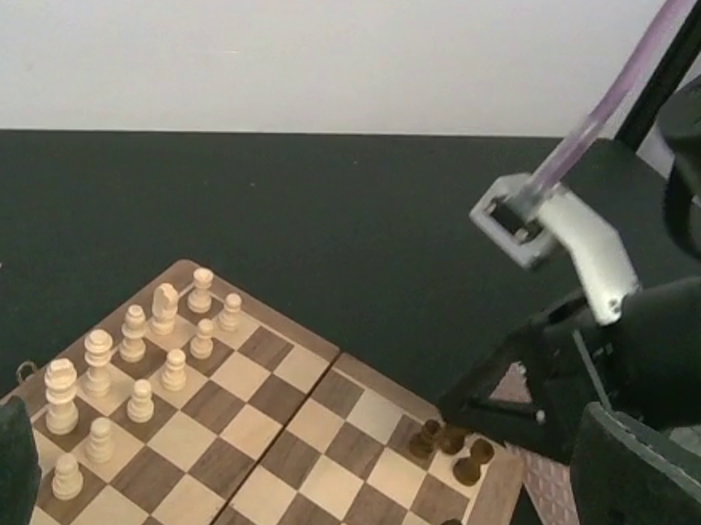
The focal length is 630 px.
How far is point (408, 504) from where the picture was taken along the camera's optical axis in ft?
1.259

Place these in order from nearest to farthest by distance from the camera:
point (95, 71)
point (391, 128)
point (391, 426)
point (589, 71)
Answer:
point (391, 426) < point (95, 71) < point (391, 128) < point (589, 71)

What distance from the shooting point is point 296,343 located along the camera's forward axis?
17.76 inches

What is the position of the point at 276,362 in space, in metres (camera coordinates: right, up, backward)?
(-0.052, -0.068, -0.432)

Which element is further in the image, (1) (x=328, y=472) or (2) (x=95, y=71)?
(2) (x=95, y=71)

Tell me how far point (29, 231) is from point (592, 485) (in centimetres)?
50.1

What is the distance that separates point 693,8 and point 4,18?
850mm

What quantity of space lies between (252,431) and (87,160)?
340 mm

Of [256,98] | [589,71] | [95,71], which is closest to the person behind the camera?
[95,71]

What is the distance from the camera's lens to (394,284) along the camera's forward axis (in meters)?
0.567

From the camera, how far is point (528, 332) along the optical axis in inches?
10.83

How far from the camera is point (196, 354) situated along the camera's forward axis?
1.365 feet

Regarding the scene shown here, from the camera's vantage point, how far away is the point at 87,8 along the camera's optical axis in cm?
56.0

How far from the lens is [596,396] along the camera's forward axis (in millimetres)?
247

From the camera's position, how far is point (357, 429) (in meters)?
0.412

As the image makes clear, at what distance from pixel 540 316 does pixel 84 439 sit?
0.257 metres

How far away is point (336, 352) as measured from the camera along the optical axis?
455mm

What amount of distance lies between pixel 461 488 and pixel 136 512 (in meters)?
0.194

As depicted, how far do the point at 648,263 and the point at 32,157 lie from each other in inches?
25.47

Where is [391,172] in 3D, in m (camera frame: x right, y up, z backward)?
(0.045, 0.102, -0.710)

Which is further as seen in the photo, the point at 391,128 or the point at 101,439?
the point at 391,128

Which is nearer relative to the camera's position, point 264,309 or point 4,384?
point 4,384

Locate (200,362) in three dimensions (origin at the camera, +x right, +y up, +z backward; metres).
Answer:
(-0.100, -0.066, -0.415)
